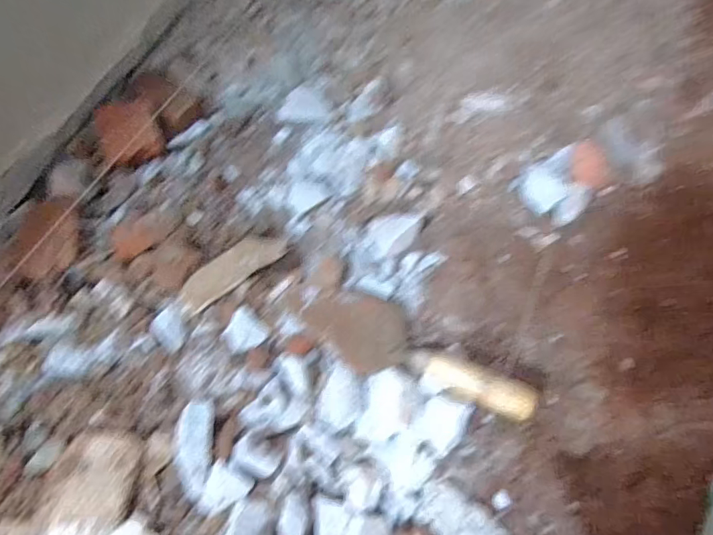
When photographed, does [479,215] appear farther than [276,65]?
No

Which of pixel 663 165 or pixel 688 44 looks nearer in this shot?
pixel 663 165

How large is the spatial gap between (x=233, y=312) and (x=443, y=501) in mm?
333

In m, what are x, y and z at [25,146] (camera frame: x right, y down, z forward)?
(-0.479, -0.175, 0.621)

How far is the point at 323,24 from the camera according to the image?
2.781 ft

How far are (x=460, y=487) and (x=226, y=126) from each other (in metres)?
0.628

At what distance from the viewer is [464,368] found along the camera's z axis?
0.496 m

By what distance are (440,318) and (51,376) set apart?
1.635ft

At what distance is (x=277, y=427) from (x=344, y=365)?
10.9cm

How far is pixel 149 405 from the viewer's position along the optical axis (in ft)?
1.765

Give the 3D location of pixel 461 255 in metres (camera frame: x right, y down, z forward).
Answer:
(0.145, -0.017, 0.642)

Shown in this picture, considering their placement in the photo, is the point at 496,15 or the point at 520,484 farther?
the point at 496,15

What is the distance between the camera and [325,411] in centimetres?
55.4

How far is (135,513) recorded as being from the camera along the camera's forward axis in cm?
46.7

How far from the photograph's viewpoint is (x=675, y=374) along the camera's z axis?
1.934ft

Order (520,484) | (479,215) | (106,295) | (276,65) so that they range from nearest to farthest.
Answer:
(520,484) < (106,295) < (479,215) < (276,65)

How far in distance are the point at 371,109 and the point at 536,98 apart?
27.9 cm

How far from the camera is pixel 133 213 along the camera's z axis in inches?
25.99

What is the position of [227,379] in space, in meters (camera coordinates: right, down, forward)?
(-0.158, 0.137, 0.538)

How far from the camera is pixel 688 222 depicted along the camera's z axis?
67.6 cm

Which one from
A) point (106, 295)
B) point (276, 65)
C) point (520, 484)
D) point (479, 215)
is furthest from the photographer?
point (276, 65)

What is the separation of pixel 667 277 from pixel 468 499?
0.408 m

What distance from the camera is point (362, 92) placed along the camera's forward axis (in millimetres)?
764
